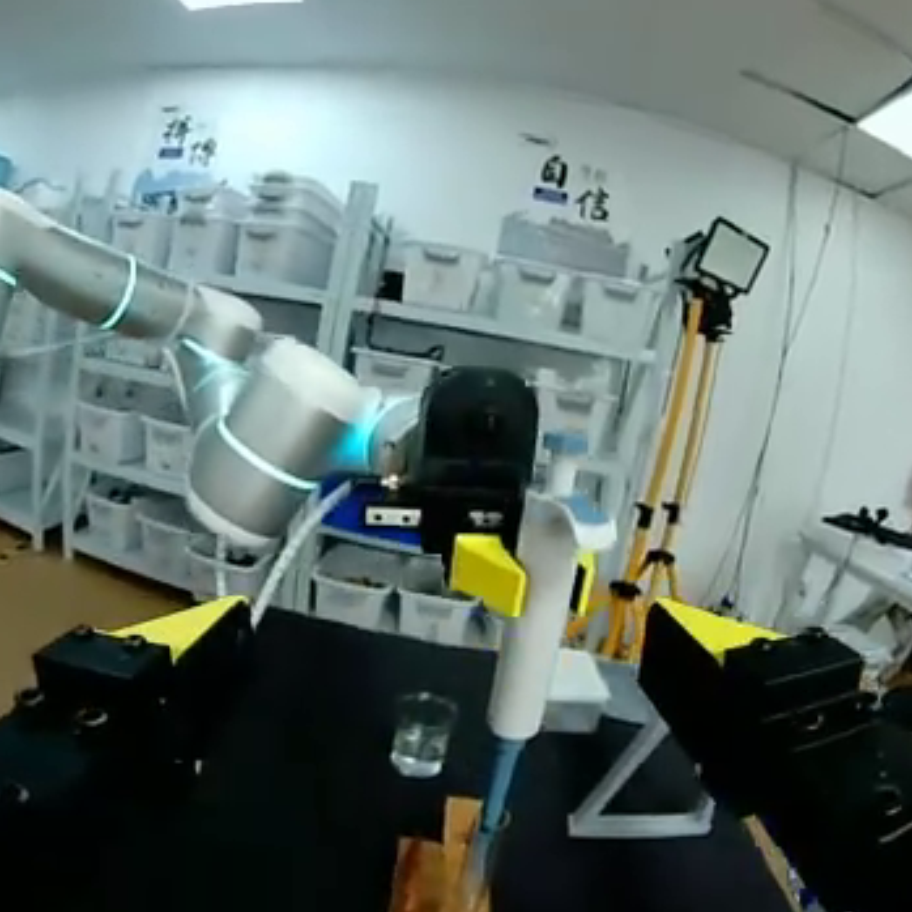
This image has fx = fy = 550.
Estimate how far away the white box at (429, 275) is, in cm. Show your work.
Physical size ≈ 26.8 cm
Endpoints: (403, 272), (478, 281)
Apparent size = √((478 − 403)² + (281 − 272)²) = 76 px
Depth = focal length × physical size ÷ apparent size = 550 × 26.8 ÷ 76 = 193.9 cm
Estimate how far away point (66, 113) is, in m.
2.44
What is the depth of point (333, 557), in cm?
218.8
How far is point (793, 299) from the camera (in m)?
2.37
